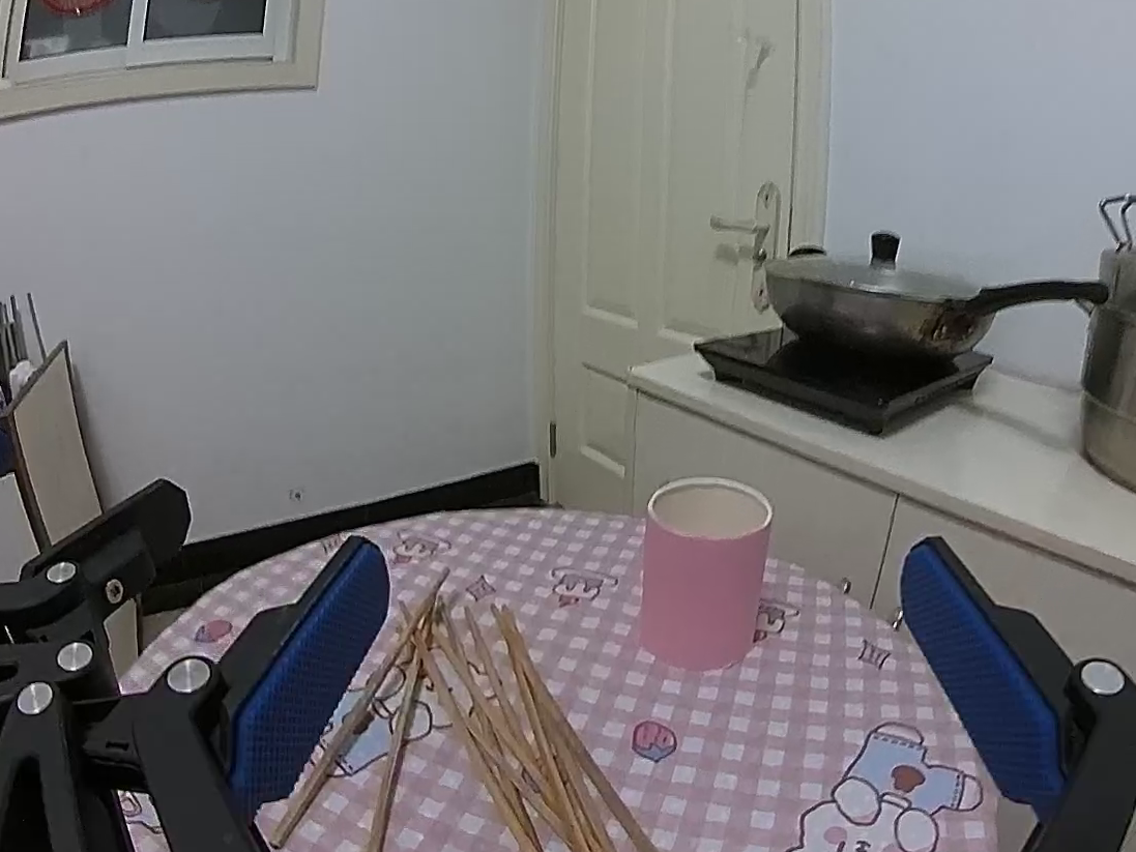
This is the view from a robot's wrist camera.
Prompt: With fake shallow focus locked on the nearest part of the scene, which of the pink cup at (722, 511) or the wok at (871, 306) would look softer?
Response: The wok.

Prompt: For the slowest grab of the wok at (871, 306), should the gripper parked at the right or left edge of the picture be used?
Response: Left.

